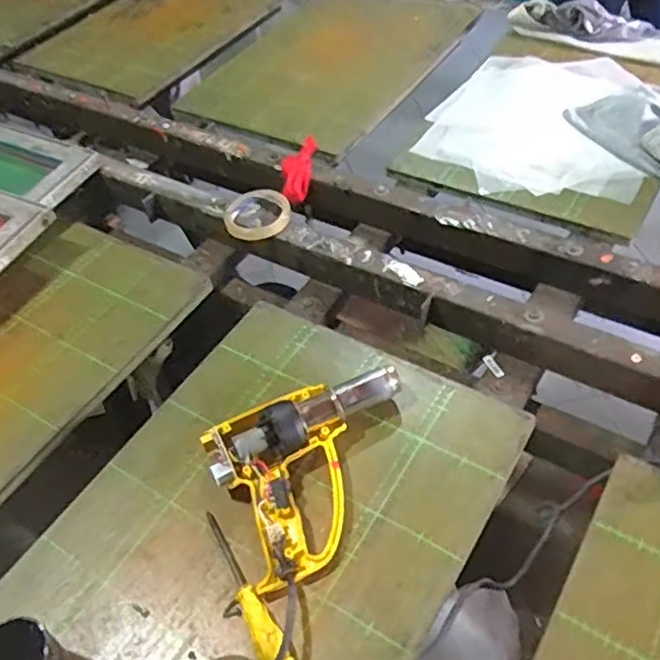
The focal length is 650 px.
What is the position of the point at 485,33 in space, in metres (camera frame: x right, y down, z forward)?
(0.328, -0.624, 1.364)

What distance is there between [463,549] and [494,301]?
0.31 m

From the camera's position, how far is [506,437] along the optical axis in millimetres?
729

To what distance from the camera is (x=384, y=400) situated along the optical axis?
0.75 m

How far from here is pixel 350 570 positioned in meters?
0.66

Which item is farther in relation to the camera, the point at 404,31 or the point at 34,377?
the point at 404,31

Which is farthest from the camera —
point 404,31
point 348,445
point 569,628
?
point 404,31

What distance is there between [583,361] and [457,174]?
16.48 inches

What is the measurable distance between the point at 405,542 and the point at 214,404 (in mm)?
284

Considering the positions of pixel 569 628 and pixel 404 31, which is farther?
pixel 404 31

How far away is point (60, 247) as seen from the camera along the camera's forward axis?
1017 mm

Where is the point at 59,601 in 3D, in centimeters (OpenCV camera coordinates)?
(-27.6, 27.7, 66.2)

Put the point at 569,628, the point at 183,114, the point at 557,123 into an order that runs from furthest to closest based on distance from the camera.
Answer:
the point at 183,114
the point at 557,123
the point at 569,628

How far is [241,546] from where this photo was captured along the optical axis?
673mm

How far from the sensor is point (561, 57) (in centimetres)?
125.4

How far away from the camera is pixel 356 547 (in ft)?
2.19

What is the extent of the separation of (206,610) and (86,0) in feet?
5.25

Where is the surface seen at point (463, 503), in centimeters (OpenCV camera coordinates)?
(13.9, 18.1, 67.7)

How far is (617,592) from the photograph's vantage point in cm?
61.3

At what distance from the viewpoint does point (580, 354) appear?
0.76 meters

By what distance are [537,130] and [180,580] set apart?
881 mm

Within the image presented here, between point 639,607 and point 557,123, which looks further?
point 557,123

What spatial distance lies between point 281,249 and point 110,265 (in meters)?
0.27
